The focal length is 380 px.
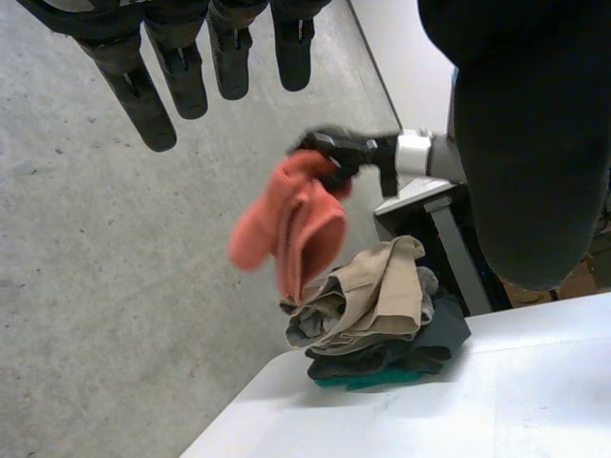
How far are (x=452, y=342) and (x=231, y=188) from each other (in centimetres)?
69.1

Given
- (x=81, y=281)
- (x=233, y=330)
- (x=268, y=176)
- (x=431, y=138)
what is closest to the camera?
(x=431, y=138)

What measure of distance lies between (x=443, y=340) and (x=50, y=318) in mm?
603

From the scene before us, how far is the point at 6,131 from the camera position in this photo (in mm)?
613

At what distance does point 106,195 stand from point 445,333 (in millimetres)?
655

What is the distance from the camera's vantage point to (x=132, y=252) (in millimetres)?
728

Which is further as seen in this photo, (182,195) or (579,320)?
(182,195)

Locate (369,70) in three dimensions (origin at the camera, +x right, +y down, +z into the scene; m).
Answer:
(0.424, -1.085, 2.494)

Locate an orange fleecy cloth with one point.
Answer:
(297, 224)

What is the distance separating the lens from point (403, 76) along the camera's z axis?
247.9 centimetres

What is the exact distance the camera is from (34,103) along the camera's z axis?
665 millimetres

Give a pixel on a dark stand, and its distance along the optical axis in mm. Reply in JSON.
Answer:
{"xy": [444, 239], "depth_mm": 1695}

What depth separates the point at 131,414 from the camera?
63.4 centimetres

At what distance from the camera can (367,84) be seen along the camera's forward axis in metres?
2.346

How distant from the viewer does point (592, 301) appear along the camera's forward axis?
0.581 metres

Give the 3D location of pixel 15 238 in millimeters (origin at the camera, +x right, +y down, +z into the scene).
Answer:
(-451, 9, 577)

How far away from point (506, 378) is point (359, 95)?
1.924m

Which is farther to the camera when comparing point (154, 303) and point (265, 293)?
point (265, 293)

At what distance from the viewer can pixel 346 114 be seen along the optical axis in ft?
6.165
